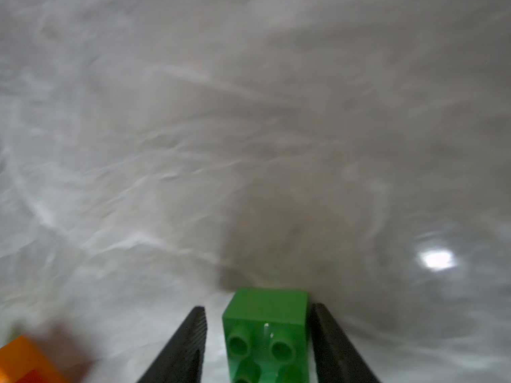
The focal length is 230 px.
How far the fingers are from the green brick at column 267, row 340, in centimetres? 1.5 cm.
